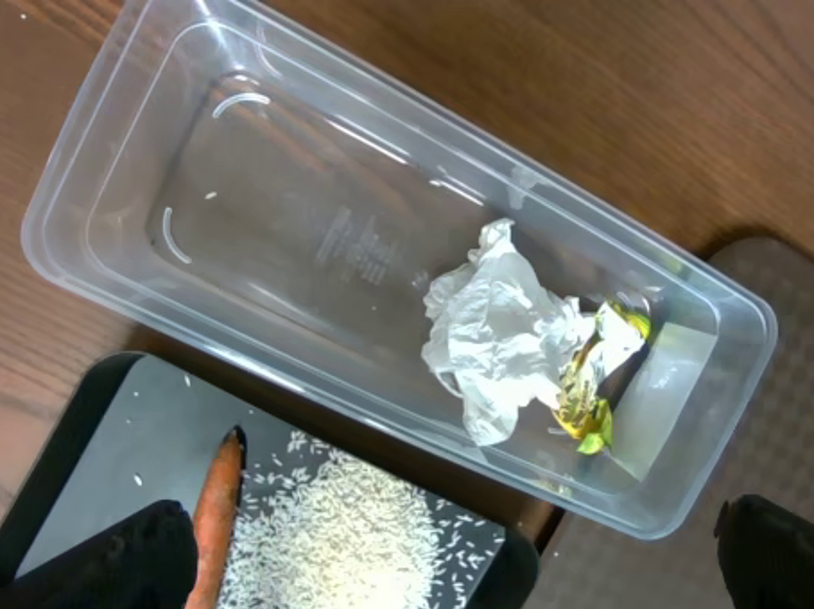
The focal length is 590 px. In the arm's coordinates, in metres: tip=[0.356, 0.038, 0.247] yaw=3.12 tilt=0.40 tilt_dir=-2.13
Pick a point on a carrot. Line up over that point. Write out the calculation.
Carrot: pixel (216, 513)
Where the gripper would land: (358, 332)
Offset right in the picture ≈ -0.080 m
Offset up in the picture ≈ -0.099 m
Picture right, in the arm's axes = (cos(yaw), sin(yaw)) = (cos(3.12), sin(3.12)) = (-1.000, 0.022)
Picture up, in the arm's axes = (-sin(yaw), cos(yaw)) = (-0.022, -1.000)
Move = offset right * picture right + offset up * picture up = -0.080 * (-1.000, 0.022) + (-0.099) * (-0.022, -1.000) = (0.082, 0.097) m
Goal = tip + move = (0.356, 0.038) + (0.082, 0.097) = (0.438, 0.135) m
Length of the move = sqrt(0.082^2 + 0.097^2) = 0.127 m
Lined up before moving (within 0.02 m)? 0.127 >= 0.02, so no
